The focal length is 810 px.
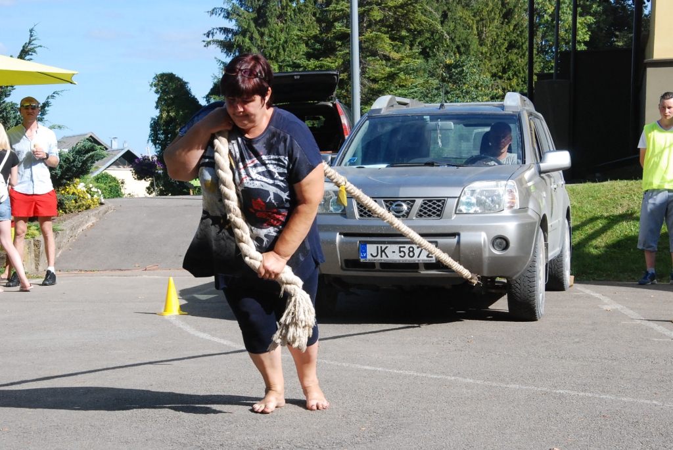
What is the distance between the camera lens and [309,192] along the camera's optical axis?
3850 mm

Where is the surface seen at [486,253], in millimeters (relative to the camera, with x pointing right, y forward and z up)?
(1189, 6461, -230)

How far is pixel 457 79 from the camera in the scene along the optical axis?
4916 centimetres

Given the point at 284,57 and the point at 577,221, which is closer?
the point at 577,221

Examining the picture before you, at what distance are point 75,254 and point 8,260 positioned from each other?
2.53m

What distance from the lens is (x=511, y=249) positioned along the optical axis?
6492 mm

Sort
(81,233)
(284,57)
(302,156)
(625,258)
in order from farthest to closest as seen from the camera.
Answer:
(284,57)
(81,233)
(625,258)
(302,156)

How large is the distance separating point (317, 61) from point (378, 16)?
3.91 metres

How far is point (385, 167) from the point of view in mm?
7285

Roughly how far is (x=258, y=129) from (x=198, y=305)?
191 inches

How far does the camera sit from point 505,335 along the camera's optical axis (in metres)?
6.47

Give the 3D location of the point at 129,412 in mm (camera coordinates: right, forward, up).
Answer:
(-1091, 4289, -989)

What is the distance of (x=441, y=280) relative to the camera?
657cm

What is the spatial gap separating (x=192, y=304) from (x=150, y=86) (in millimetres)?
60582

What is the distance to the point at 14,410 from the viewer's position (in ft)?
14.3

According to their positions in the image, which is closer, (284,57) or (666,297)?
(666,297)

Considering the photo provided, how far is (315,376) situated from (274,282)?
716 mm

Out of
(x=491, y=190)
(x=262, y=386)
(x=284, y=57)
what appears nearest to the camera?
(x=262, y=386)

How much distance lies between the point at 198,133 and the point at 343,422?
160 centimetres

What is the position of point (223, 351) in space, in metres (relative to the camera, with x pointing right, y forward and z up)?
(-0.83, 5.95, -0.92)

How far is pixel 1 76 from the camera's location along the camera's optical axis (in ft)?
30.5

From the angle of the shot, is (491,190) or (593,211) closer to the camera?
(491,190)

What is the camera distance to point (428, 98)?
45438mm
